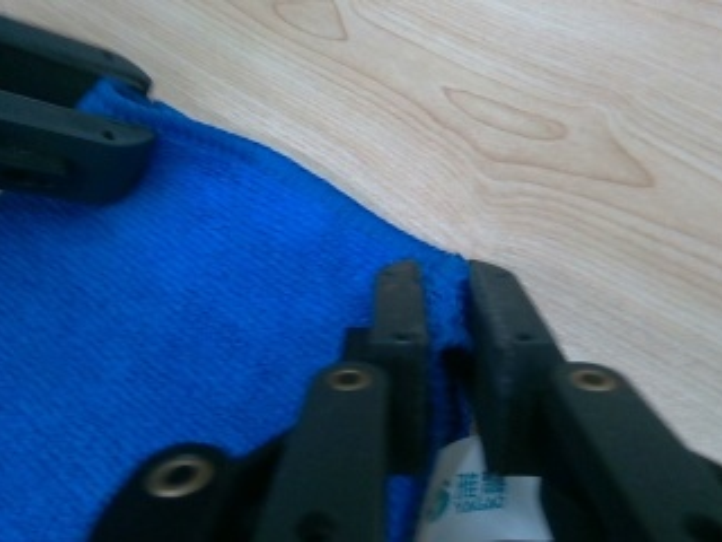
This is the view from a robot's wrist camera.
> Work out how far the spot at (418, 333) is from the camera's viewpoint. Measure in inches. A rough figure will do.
3 in
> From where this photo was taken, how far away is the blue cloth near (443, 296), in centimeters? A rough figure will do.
10 cm
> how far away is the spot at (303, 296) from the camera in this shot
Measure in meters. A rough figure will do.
0.10 m
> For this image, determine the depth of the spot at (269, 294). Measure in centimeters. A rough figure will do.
11 cm
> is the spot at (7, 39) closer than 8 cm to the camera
no
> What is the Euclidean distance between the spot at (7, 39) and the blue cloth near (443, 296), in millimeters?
125 mm
